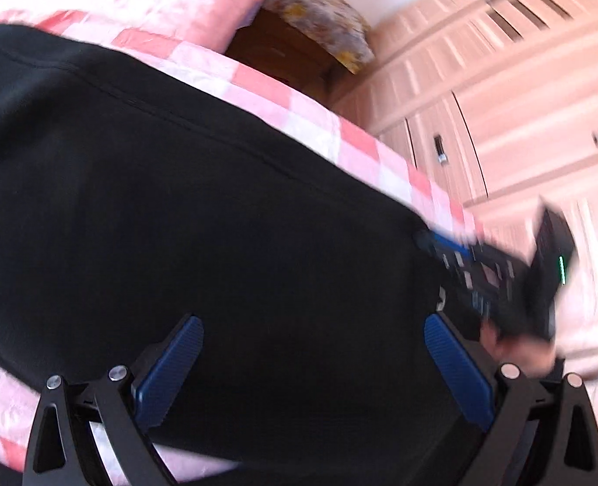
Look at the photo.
Work out how far the surface at column 472, row 66 is from the camera's viewpoint. Round it. Say it as you would aloud.
Answer: sixty-one centimetres
Figure out whether the surface at column 329, row 76 or the surface at column 336, row 380 is nearer the camera.
Answer: the surface at column 336, row 380
For the surface at column 118, row 98 and the surface at column 322, row 50, which is farther from the camera?
Answer: the surface at column 322, row 50
How far is the surface at column 372, row 151 from me, looking through this camera? Round it. Say it as you would aloud.
Answer: twenty-eight centimetres
Can you tell how far the surface at column 110, row 168 is from the camera? Round it. Say it as you would aloud.
Answer: thirteen centimetres
Distance, the surface at column 110, row 168 to the surface at column 329, row 76? Round it. Say it as you would aloud.
Answer: one hundred fifty-nine centimetres
